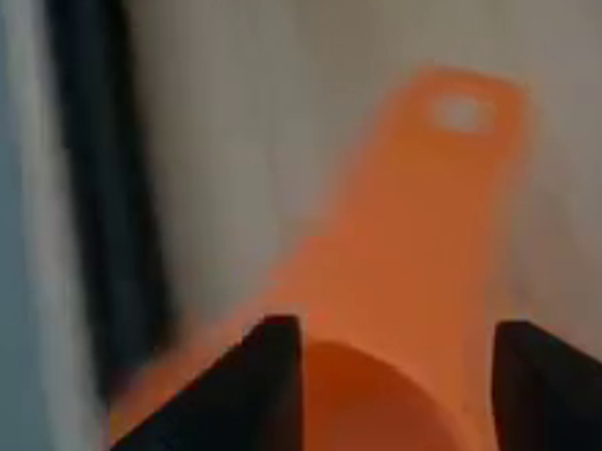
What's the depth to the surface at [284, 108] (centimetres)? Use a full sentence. The surface at [284, 108] sits 23.2 cm from the camera.
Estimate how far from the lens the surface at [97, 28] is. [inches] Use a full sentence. From where the picture was taken, the surface at [97, 28] is about 9.7 in away.
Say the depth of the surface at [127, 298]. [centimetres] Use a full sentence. Seen from the camera, the surface at [127, 298] lies at a depth of 22.6 cm.
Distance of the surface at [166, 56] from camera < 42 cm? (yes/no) yes
